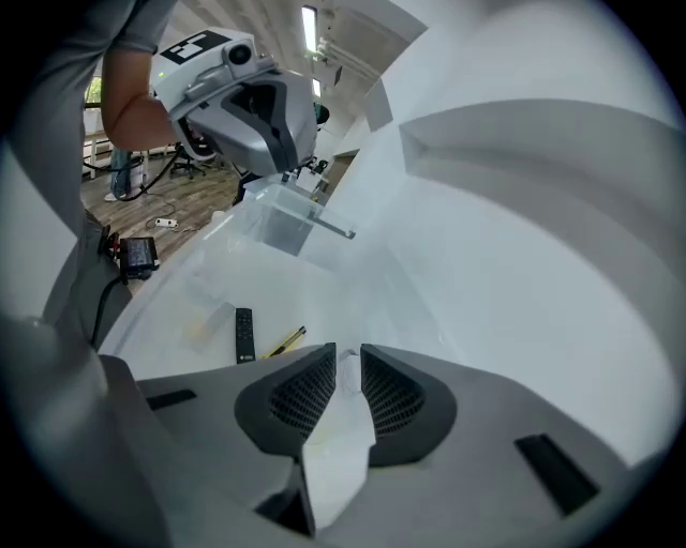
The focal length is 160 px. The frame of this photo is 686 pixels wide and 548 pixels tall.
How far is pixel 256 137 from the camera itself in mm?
61

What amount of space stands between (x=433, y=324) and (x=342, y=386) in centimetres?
28.9

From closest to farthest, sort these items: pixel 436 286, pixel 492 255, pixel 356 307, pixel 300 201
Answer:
1. pixel 492 255
2. pixel 436 286
3. pixel 300 201
4. pixel 356 307

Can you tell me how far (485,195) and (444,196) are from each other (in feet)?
0.424

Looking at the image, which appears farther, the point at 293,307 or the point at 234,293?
the point at 293,307

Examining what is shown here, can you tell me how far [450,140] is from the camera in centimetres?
38.4

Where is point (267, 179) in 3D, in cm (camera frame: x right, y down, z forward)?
(-73.4, -87.7, 133.1)

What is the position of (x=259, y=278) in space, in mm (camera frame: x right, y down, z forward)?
(-284, 24, 505)

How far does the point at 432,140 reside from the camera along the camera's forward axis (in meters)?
0.463

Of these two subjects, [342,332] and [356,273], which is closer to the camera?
[342,332]

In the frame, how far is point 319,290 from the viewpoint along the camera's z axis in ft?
2.032

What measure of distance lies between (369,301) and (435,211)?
345mm

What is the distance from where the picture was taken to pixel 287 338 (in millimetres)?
402

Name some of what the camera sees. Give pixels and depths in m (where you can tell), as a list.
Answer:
- black remote [245, 334]: 0.336 m
- clear bin [282, 227]
- yellow pencil [284, 344]: 0.383 m

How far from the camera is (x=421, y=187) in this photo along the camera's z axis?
0.508 meters

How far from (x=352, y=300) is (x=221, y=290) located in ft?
1.414

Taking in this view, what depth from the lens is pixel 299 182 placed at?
1.645 meters

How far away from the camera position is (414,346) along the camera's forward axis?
32.8 centimetres
